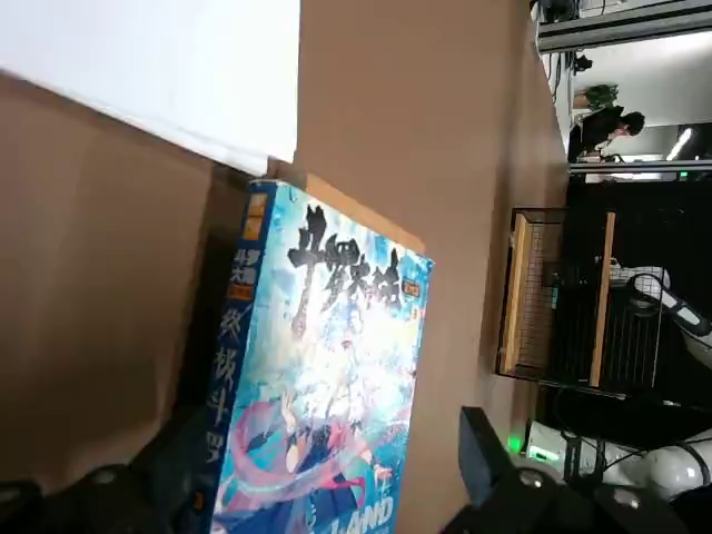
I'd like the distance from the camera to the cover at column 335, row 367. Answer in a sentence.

That's 196 millimetres.

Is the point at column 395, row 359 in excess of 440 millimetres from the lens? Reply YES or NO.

NO

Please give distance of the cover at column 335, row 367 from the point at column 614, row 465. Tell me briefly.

roughly 1310 millimetres

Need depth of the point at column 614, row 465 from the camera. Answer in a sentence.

I'd estimate 1178 millimetres.

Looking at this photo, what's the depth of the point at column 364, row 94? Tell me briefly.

Maybe 274 millimetres.

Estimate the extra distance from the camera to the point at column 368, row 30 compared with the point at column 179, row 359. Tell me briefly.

Just about 105 millimetres.

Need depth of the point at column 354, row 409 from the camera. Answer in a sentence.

The point at column 354, row 409 sits about 212 millimetres away.

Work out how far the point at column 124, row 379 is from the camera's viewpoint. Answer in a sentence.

Its depth is about 147 millimetres.

